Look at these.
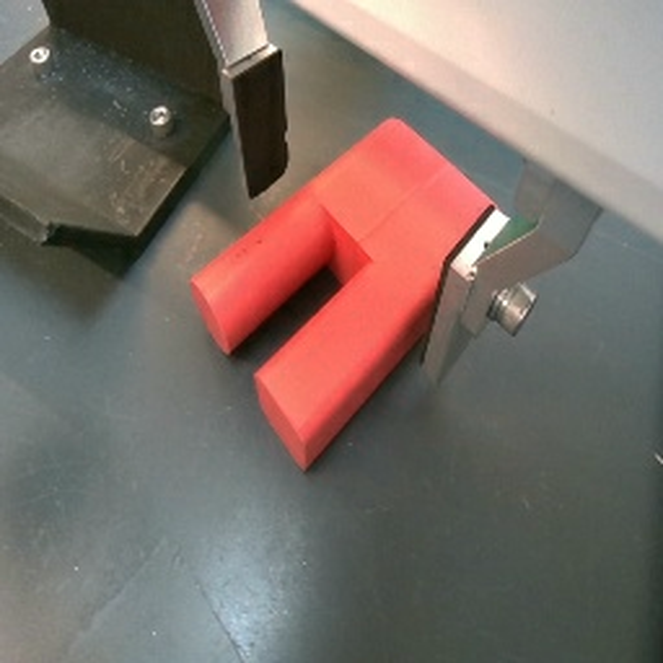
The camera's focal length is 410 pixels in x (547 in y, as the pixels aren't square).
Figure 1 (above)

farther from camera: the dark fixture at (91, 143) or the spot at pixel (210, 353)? the dark fixture at (91, 143)
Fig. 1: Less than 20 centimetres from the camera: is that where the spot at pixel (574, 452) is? yep
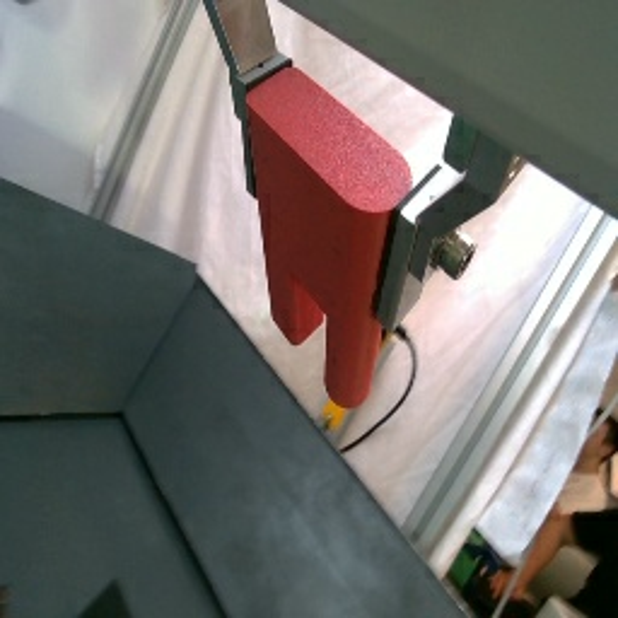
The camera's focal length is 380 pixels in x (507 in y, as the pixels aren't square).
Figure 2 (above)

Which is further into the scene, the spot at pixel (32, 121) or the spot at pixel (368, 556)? the spot at pixel (32, 121)
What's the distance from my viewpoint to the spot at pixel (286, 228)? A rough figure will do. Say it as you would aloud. fourteen centimetres
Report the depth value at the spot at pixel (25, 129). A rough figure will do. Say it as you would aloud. ninety centimetres
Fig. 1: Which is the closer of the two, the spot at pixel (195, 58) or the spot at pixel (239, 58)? the spot at pixel (239, 58)
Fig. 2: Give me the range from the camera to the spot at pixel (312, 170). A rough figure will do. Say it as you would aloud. eleven centimetres
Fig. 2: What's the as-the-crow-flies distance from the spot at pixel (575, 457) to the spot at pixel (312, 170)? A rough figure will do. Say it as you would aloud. forty-seven centimetres
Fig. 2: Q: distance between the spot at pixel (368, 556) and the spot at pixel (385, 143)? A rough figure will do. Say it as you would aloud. forty-four centimetres
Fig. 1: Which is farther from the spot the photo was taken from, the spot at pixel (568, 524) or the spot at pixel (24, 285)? the spot at pixel (24, 285)
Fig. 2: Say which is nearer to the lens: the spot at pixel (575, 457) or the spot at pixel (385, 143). the spot at pixel (385, 143)
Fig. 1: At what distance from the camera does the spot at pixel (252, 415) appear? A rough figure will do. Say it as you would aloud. fourteen centimetres
